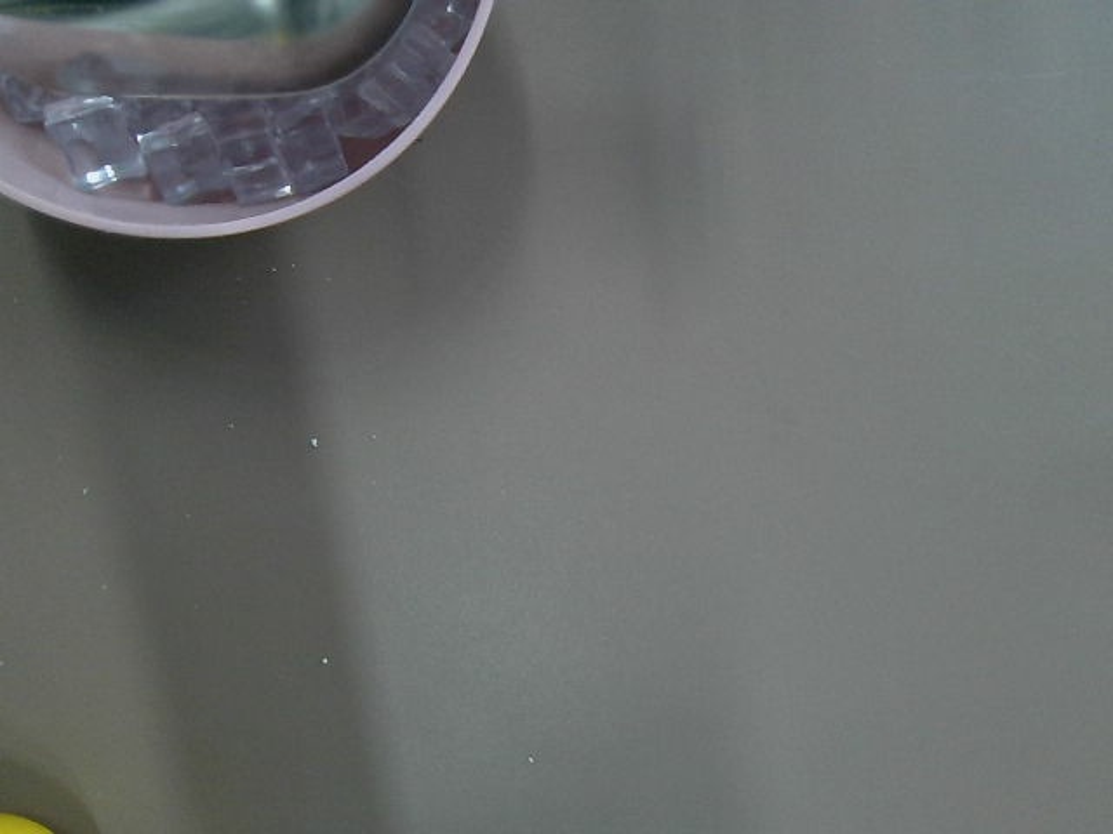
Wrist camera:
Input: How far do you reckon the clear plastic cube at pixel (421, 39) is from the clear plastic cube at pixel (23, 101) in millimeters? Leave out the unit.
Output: 137
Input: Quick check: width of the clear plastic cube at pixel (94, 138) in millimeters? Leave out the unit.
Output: 21
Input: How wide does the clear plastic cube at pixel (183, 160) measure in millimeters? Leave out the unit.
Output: 24
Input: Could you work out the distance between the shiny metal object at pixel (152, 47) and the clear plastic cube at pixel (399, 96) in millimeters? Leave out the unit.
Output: 75
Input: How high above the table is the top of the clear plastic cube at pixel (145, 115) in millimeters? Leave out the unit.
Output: 65
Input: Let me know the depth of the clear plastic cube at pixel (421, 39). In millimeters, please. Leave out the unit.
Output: 258
